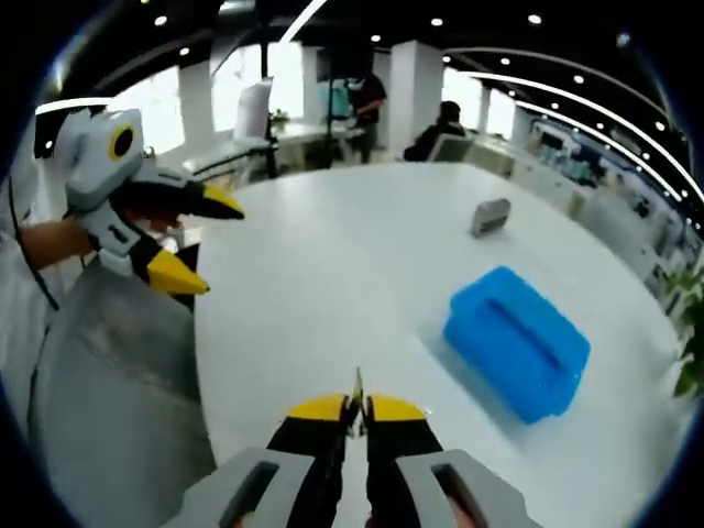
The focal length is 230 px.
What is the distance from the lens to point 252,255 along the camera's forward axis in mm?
359

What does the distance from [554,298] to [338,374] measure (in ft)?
1.223

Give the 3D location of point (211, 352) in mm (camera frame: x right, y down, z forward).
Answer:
(-166, 84, 223)

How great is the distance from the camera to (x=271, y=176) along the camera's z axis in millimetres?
800

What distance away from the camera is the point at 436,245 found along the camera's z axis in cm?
38.7

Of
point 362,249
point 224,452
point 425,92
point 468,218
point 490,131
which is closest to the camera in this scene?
point 224,452

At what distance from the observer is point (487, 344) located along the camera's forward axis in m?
0.192

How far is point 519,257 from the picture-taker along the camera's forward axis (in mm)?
372

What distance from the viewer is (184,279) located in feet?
0.429

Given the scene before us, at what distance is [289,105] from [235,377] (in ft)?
14.095

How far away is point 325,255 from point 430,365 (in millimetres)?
224

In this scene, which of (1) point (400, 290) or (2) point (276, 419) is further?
(1) point (400, 290)

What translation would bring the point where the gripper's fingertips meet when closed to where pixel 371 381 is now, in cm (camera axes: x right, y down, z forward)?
(1.1, 3.6, 8.6)

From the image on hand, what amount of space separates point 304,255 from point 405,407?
0.999 feet

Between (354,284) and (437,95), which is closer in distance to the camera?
(354,284)

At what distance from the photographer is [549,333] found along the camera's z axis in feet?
0.693

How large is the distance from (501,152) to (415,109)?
1562 mm

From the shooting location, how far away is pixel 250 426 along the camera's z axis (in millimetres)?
168

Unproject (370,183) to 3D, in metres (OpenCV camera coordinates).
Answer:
(0.042, -0.276, 0.621)

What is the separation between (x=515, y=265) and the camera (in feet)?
1.158

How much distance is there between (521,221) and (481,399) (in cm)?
53.2

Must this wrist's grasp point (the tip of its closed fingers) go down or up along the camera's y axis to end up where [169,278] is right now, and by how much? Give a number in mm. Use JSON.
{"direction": "up", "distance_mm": 63}

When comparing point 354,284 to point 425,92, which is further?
point 425,92

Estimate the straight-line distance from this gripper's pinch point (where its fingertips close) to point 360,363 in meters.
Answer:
0.103

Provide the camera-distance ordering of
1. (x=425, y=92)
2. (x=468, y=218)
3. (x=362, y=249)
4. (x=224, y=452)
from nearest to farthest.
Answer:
(x=224, y=452) → (x=362, y=249) → (x=468, y=218) → (x=425, y=92)

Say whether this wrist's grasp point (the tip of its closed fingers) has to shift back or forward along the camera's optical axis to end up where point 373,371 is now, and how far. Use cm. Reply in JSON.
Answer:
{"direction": "forward", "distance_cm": 9.4}

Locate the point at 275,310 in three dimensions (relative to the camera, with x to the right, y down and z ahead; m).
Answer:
(-0.099, 0.038, 0.275)
